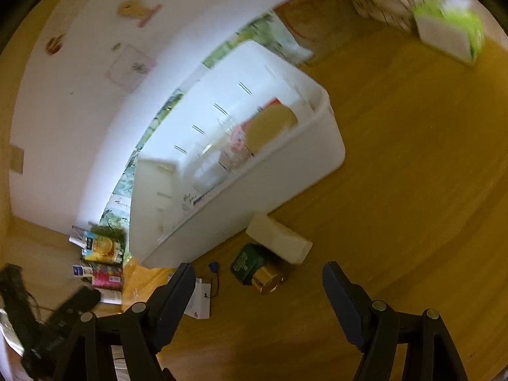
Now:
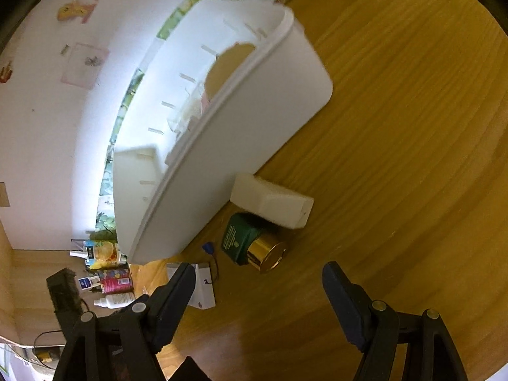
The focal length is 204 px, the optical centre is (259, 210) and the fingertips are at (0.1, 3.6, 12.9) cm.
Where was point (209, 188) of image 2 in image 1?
[229, 218]
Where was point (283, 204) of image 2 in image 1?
[290, 244]
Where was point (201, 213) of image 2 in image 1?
[214, 237]
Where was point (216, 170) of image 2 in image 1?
[239, 206]
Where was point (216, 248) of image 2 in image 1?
[220, 268]
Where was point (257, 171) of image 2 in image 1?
[271, 212]
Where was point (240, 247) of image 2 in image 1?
[248, 271]
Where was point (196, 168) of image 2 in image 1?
[225, 201]
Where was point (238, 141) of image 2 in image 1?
[263, 188]
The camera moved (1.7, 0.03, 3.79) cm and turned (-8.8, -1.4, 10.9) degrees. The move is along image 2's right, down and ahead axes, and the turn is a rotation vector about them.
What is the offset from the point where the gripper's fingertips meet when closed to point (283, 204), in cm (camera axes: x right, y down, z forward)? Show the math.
Match in image 1: (290, 244)
Lens distortion: small
Corrected for the turn = (290, 244) rotated by (8.8, 1.4, -10.9) degrees = (298, 206)
Disparity in x = 298 - 283 = 15 px
Pixels from centre = 298 - 259 = 39 px
Depth = (focal length * move right - pixels from centre * move ahead) / disparity = (204 * 1.7 - 39 * 3.79) / 15 = (346.8 - 147.81) / 15 = 198.99 / 15 = 13.3 cm
Right of the camera = (x - centre x) * depth / focal length = (283 - 259) * 13.3 / 204 = 1.6 cm
Down from the camera = (y - centre y) * depth / focal length = (204 - 210) * 13.3 / 204 = -0.4 cm
From the fingertips = (right, down, depth) - fingertips = (1.6, -0.4, 13.3) - (0.1, 3.6, 12.9) = (1.5, -4.0, 0.4) cm
Between the fingers? no
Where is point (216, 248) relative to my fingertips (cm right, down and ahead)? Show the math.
Match in image 1: (220, 268)
Lens distortion: small
Corrected for the turn = (220, 268) rotated by (8.8, 1.4, -10.9) degrees = (235, 241)
Disparity in x = 235 - 216 = 19 px
Pixels from centre = 235 - 259 = -24 px
Depth = (focal length * move right - pixels from centre * move ahead) / disparity = (204 * 1.7 - (-24) * 3.79) / 19 = (346.8 - (-90.96)) / 19 = 437.76 / 19 = 23.0 cm
Right of the camera ≈ -5.1 cm
Down from the camera ≈ 4.4 cm
From the fingertips = (right, down, depth) - fingertips = (-5.1, 4.4, 23.0) - (0.1, 3.6, 12.9) = (-5.2, 0.8, 10.1) cm
Between the fingers? no
